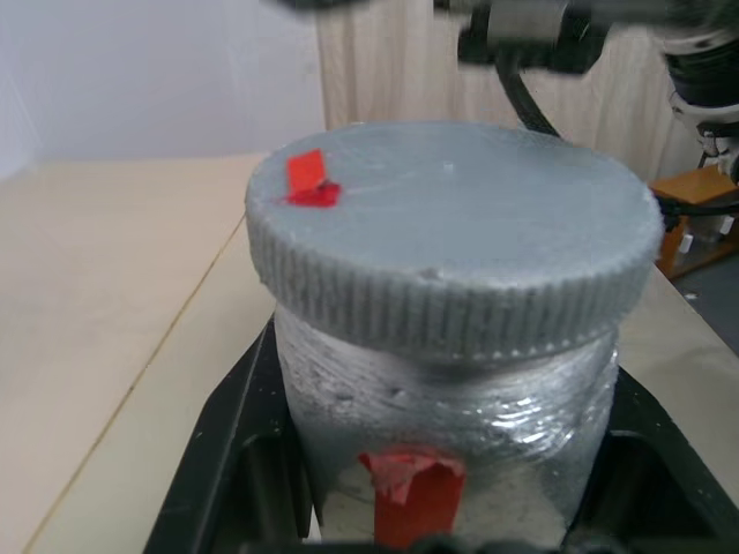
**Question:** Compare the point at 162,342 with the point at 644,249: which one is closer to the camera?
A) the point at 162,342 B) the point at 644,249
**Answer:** B

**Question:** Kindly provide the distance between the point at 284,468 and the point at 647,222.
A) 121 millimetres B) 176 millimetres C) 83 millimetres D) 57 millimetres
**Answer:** D

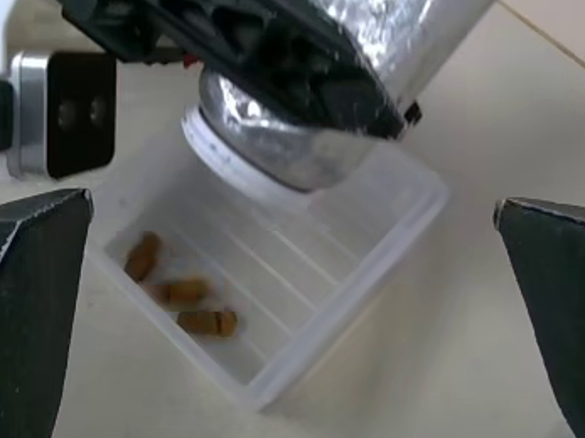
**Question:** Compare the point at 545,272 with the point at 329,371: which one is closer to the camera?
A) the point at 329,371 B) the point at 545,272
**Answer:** B

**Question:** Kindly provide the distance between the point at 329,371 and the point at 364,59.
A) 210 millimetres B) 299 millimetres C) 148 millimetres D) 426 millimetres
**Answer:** C

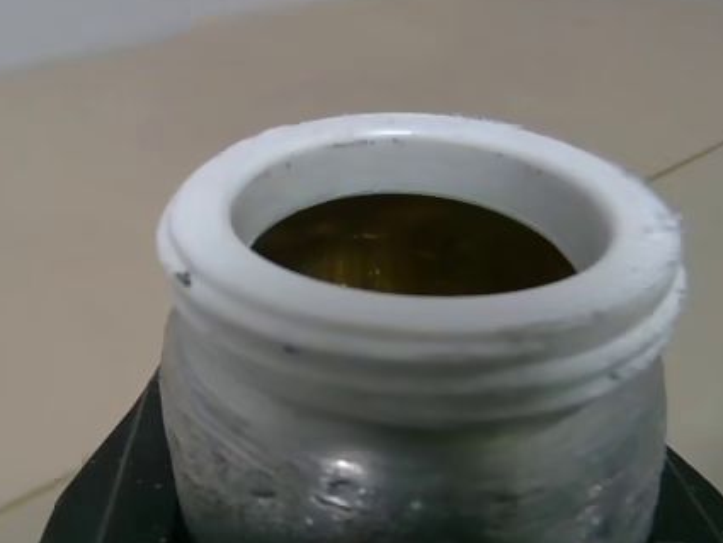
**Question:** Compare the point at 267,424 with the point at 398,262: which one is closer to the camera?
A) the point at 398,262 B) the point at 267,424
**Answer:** B

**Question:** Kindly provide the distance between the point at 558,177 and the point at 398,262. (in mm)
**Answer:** 19 millimetres.

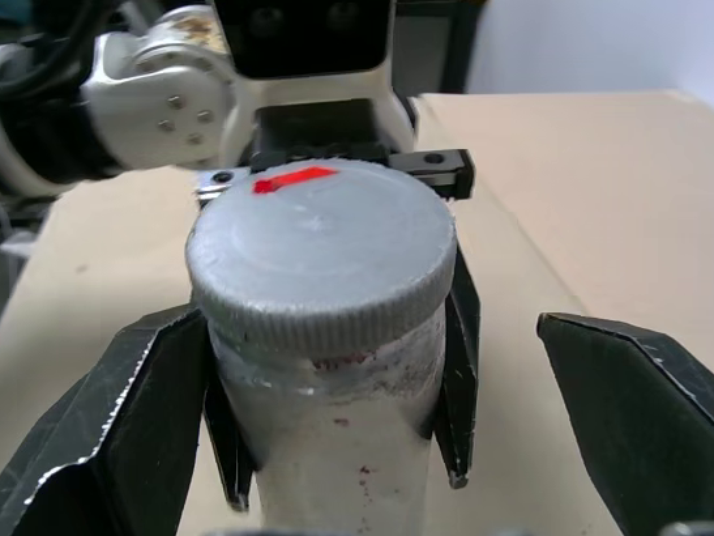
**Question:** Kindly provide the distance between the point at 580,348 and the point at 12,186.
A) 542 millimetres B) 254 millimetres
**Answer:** B

